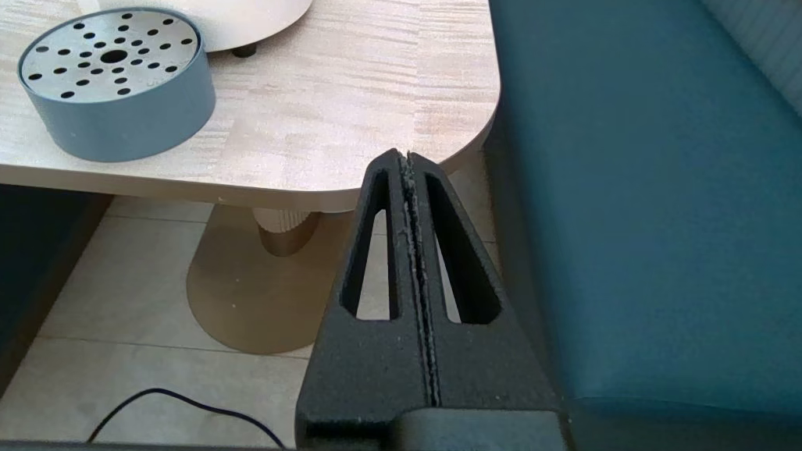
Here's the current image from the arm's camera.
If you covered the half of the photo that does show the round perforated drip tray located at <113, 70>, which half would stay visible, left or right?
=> right
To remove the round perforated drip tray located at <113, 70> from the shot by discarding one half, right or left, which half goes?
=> left
